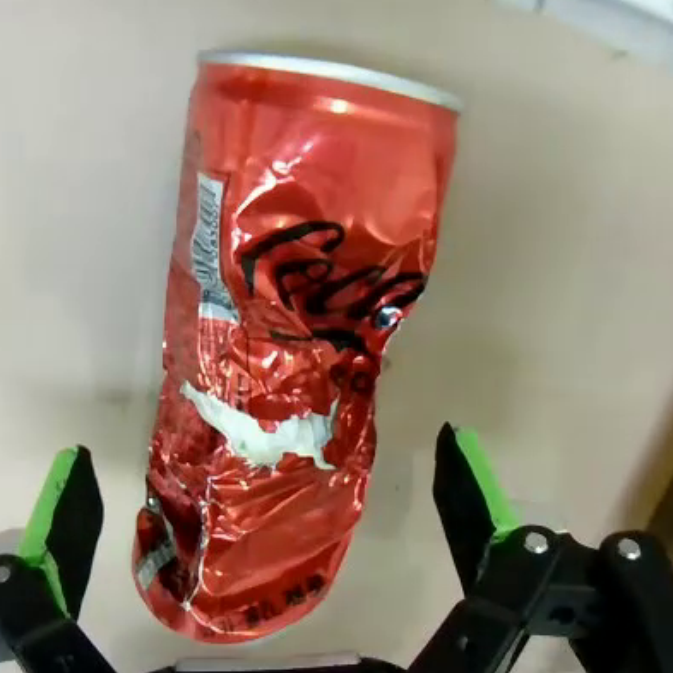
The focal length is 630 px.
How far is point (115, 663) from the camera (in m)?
0.205
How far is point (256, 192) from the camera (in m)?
0.099
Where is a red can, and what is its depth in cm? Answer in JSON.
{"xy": [297, 348], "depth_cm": 10.7}
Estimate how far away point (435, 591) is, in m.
0.183
